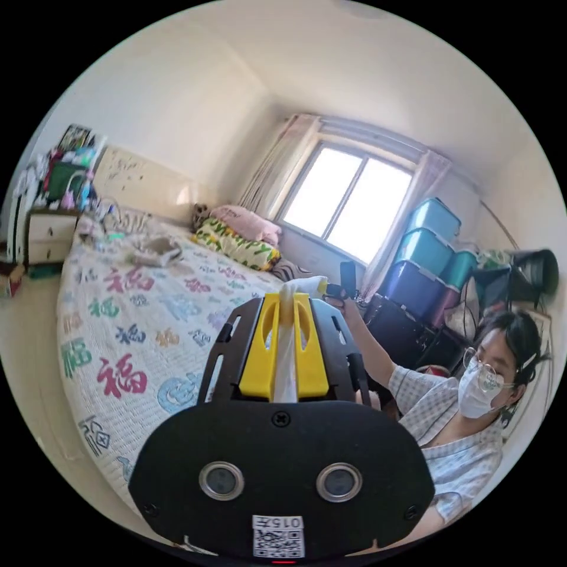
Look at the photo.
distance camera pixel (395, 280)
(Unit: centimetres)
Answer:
I'd say 115.9 centimetres.
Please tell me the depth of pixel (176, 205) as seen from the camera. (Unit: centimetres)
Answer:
About 160.9 centimetres from the camera.
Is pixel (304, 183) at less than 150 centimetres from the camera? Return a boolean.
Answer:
False
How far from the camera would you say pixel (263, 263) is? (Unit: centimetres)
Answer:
Maybe 152.4 centimetres.
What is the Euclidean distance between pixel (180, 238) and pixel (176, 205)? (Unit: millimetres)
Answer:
809 millimetres
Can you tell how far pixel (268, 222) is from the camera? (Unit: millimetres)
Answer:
It's about 1776 millimetres away.
